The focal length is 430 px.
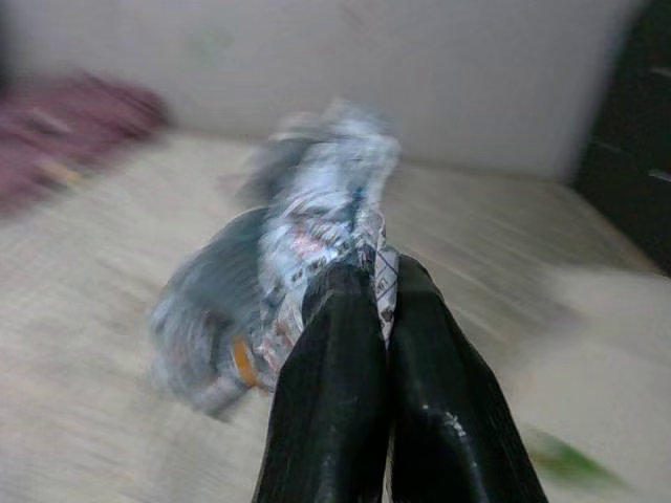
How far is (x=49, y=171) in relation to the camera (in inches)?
35.85

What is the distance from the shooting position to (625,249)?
0.853m

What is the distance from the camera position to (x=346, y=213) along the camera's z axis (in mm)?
118

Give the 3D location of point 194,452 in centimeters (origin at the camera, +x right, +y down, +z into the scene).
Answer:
(-13.4, 19.5, 40.8)

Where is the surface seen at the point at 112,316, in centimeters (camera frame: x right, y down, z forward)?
(-29.5, 9.0, 56.9)

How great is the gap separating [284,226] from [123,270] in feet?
2.034

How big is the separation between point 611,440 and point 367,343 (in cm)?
30.8

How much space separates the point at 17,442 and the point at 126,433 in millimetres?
96

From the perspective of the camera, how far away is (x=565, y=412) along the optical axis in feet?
1.043

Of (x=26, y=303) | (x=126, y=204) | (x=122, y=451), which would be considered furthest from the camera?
(x=126, y=204)

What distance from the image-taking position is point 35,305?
57.8 cm

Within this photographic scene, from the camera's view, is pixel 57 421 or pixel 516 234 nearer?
pixel 57 421

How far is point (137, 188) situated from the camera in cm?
92.1

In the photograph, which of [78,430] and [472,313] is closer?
[78,430]

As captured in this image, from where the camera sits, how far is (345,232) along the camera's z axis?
11.1 centimetres

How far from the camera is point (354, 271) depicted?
83mm

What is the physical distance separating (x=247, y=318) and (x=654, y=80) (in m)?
1.107

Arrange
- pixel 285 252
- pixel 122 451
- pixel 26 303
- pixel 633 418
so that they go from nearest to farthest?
pixel 285 252 < pixel 633 418 < pixel 122 451 < pixel 26 303

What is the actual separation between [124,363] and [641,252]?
36.95 inches

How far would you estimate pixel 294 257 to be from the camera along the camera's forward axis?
4.73 inches

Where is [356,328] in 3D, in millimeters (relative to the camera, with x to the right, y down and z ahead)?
(4, 12, 66)

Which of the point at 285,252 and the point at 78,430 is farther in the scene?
the point at 78,430

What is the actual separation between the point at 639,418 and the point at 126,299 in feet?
1.947
